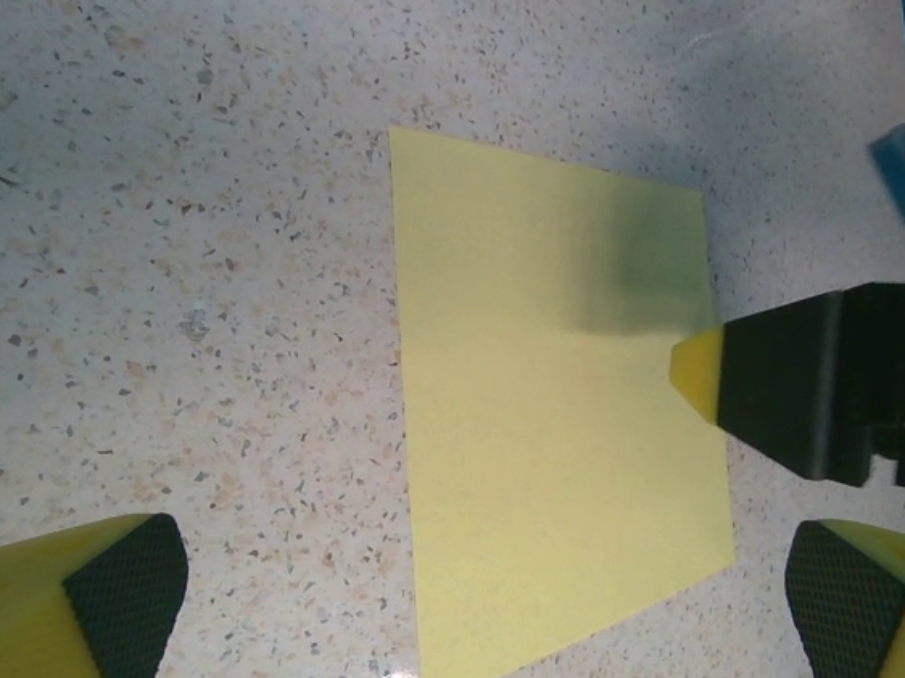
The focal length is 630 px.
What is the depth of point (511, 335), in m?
0.242
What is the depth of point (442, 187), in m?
0.228
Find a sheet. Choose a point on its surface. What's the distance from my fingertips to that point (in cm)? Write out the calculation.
Where the fingertips would meet: at (483, 548), depth ≈ 9.3 cm
Sheet: at (554, 417), depth ≈ 25.2 cm
Ahead = object depth - fingertip depth = 25.2 - 9.3 = 15.9 cm
Right of the fingertips ≈ 3.1 cm
Down from the fingertips ≈ 0.6 cm
Distance = sqrt(ahead^2 + right^2 + down^2) = sqrt(15.9^2 + 3.1^2 + 0.6^2) = 16.2 cm
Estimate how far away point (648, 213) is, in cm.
30.7
